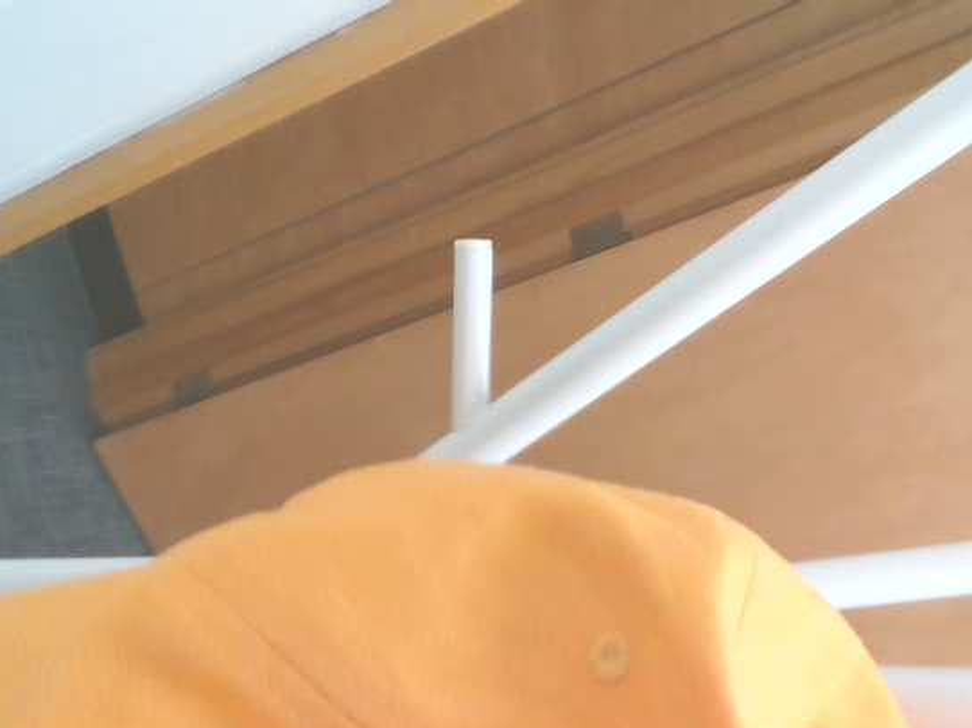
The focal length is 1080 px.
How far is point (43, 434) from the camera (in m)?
1.615
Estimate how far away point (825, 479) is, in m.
1.425
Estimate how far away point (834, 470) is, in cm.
142.1
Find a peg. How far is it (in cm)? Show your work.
Location: (474, 330)
Edge pixels: (470, 426), (474, 239)
Apparent size = sqrt((474 - 470)^2 + (426 - 239)^2) = 187 px
Actual size: about 5.9 cm
Distance from the camera = focal length * actual size / apparent size = 1080 * 5.9 / 187 = 34.1 cm
